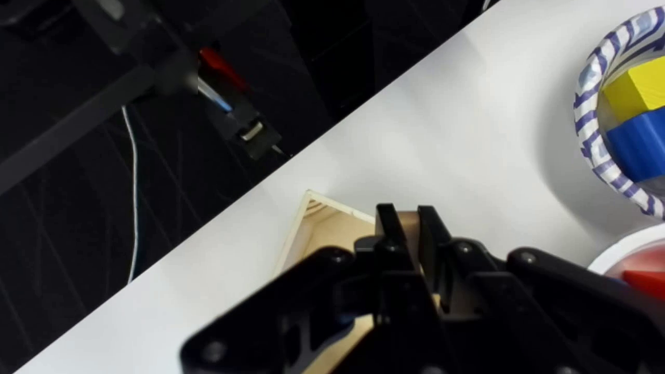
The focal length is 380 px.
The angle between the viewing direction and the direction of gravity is 10 deg.
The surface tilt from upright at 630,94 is 2 deg.
